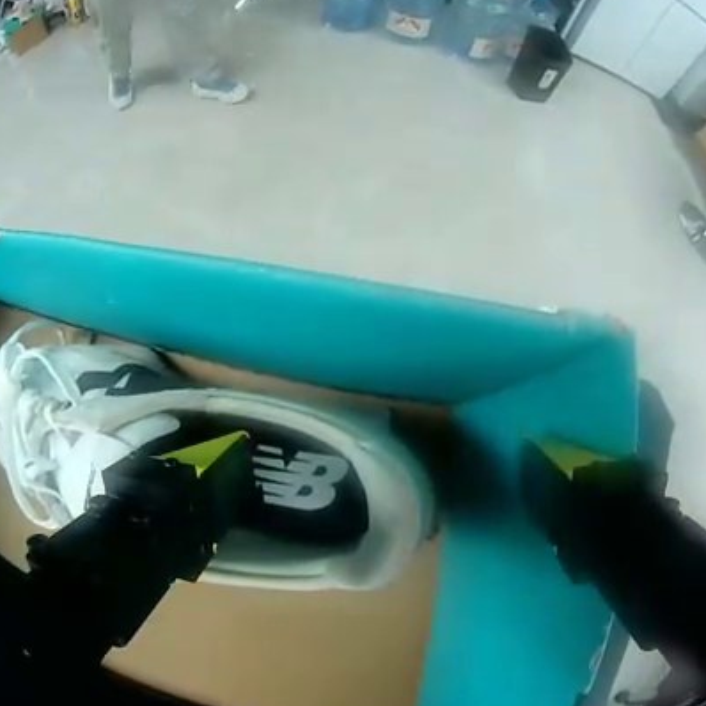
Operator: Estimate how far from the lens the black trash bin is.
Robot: 131 cm
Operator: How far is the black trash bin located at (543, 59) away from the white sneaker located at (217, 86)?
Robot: 140 cm
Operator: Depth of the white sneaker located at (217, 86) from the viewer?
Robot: 120 cm
